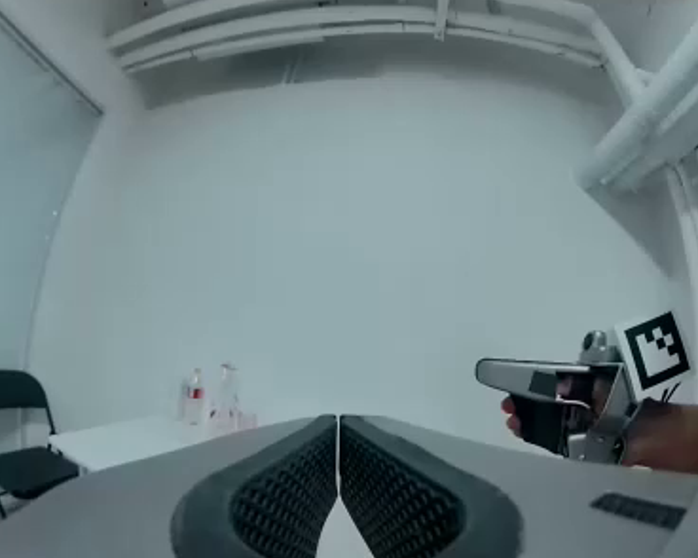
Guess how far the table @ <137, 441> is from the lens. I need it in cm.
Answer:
~78 cm
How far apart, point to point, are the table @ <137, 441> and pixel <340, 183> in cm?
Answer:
~136 cm
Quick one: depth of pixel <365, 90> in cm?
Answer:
~148 cm
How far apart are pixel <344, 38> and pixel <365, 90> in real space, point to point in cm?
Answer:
~61 cm
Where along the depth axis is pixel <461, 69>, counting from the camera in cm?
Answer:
~147 cm
